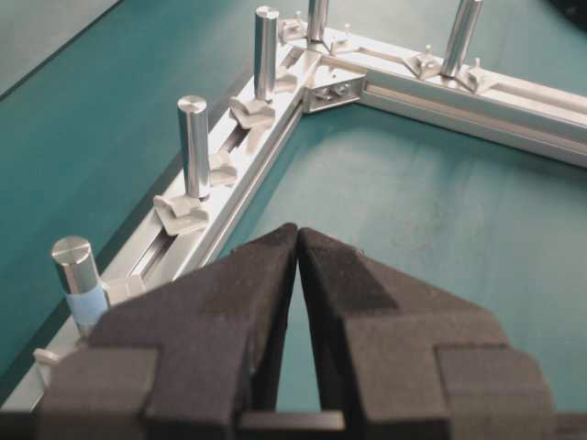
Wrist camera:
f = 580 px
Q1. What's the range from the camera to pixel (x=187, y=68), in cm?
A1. It's about 40.0 cm away.

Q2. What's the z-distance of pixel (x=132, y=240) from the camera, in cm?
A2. Around 25.5 cm.

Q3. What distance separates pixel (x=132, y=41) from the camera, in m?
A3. Around 0.418 m.

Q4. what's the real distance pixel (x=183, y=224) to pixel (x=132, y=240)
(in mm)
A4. 23 mm

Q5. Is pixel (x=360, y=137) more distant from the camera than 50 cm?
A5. no

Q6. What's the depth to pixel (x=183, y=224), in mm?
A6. Close to 261 mm.

